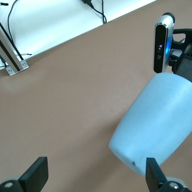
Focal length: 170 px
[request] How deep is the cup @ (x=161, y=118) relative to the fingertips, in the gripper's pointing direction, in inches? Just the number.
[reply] 1.6
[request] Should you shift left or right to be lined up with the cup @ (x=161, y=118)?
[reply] right
